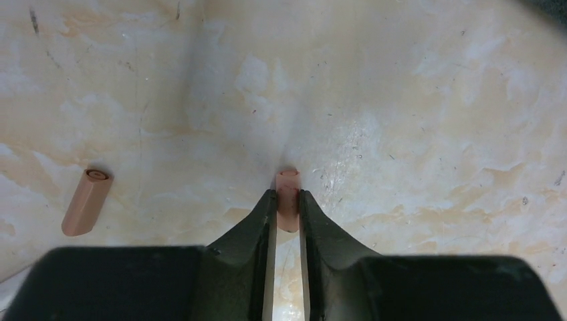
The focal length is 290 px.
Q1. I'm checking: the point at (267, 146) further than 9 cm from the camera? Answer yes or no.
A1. Yes.

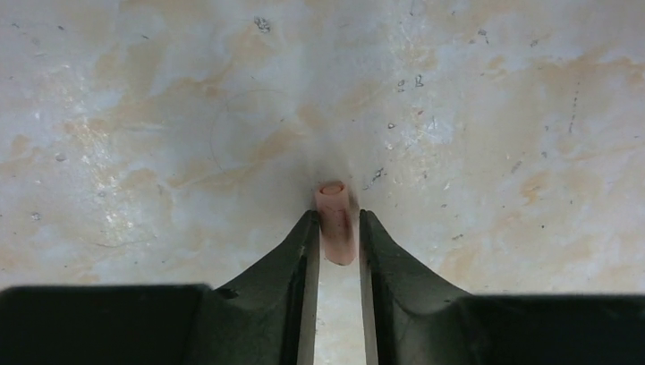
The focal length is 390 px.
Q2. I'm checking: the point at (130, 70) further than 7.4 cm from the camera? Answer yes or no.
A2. Yes.

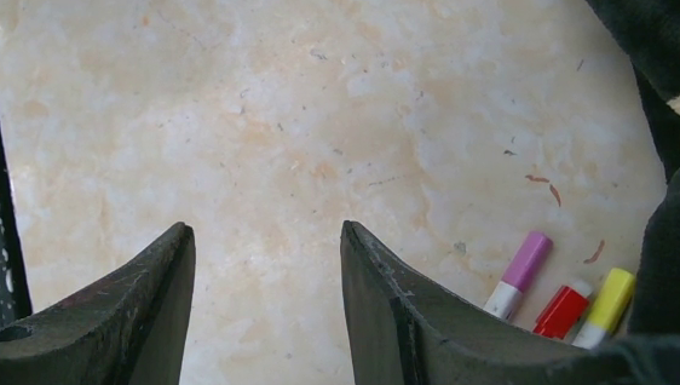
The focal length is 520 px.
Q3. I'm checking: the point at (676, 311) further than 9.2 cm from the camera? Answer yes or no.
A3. Yes.

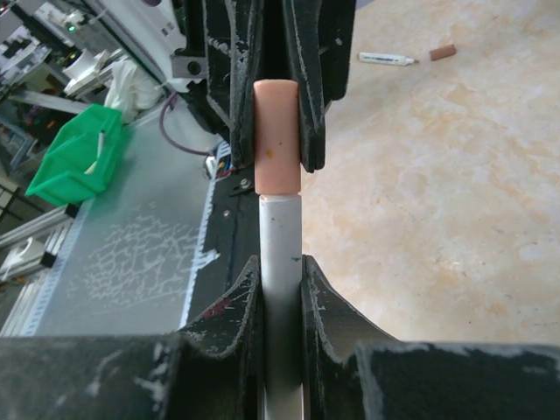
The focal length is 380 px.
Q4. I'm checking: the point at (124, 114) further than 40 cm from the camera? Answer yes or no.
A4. Yes.

